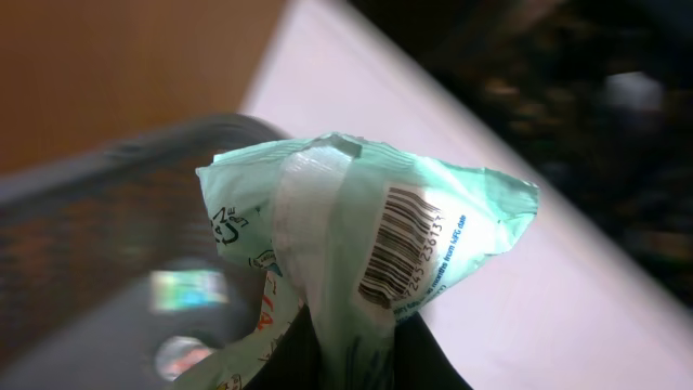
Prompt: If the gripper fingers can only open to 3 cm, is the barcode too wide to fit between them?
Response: No.

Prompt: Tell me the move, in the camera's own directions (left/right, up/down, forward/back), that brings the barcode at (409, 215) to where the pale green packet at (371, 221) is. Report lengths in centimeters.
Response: left 0.8, down 0.2, forward 0.1

